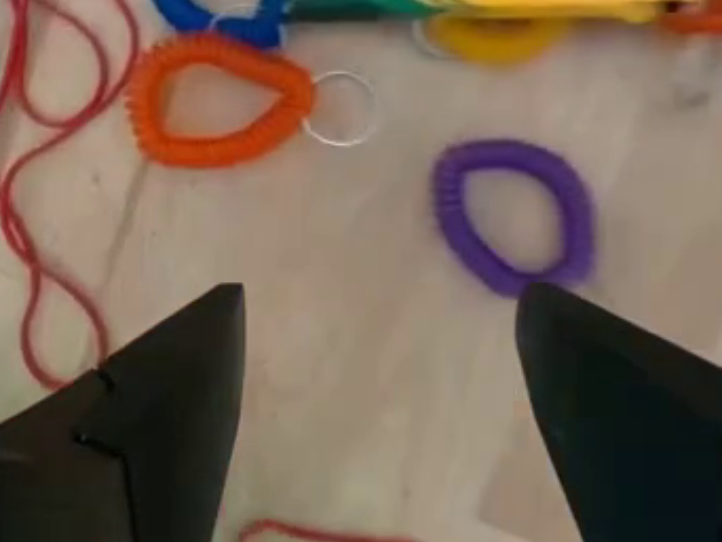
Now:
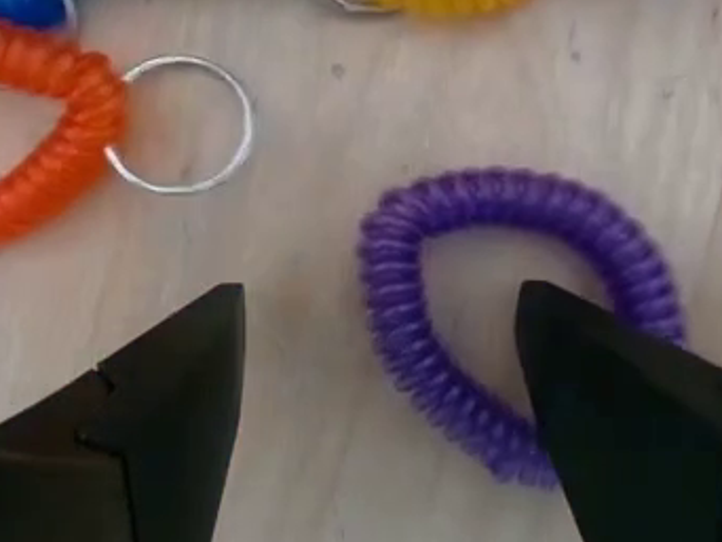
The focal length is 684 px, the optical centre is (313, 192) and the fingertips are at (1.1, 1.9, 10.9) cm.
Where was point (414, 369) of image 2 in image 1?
[456, 238]
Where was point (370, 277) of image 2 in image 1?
[435, 190]
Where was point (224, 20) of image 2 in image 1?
[367, 53]
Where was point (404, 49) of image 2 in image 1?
[464, 76]
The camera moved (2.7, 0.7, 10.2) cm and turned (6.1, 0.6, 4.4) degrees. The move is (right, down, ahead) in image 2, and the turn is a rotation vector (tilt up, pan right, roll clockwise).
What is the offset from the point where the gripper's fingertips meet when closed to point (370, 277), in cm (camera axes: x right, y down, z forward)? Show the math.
Same point in image 1: (435, 190)
Lens distortion: small
With the camera's turn undone = (435, 190) rotated by (-6.1, -0.6, -4.4) degrees = (430, 254)
Shift in x = 430 - 370 = 60 px
Pixels from centre = 430 - 313 = 117 px
Depth = (focal length * move right - pixels from centre * move ahead) / shift = (684 * 2.7 - 117 * 10.2) / 60 = (1846.8 - 1193.4) / 60 = 653.4 / 60 = 10.9 cm
Right of the camera = (x - centre x) * depth / focal length = (370 - 313) * 10.9 / 684 = 0.9 cm
Down from the camera = (y - centre y) * depth / focal length = (277 - 192) * 10.9 / 684 = 1.4 cm
Offset = (right, down, depth) - fingertips = (0.9, 1.4, 10.9) - (1.1, 1.9, 10.9) = (-0.2, -0.5, 0.0) cm
Between the fingers? yes
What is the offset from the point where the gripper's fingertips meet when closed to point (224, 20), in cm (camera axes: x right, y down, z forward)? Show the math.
Same point in image 1: (367, 53)
Lens distortion: small
With the camera's turn undone = (367, 53) rotated by (-6.1, -0.6, -4.4) degrees = (351, 124)
Shift in x = 351 - 224 = 127 px
Pixels from centre = 351 - 313 = 38 px
Depth = (focal length * move right - pixels from centre * move ahead) / shift = (684 * 2.7 - 38 * 10.2) / 127 = (1846.8 - 387.6) / 127 = 1459.2 / 127 = 11.5 cm
Right of the camera = (x - centre x) * depth / focal length = (224 - 313) * 11.5 / 684 = -1.5 cm
Down from the camera = (y - centre y) * depth / focal length = (20 - 192) * 11.5 / 684 = -2.9 cm
Offset = (right, down, depth) - fingertips = (-1.5, -2.9, 11.5) - (1.1, 1.9, 10.9) = (-2.6, -4.8, 0.6) cm
Between the fingers? no
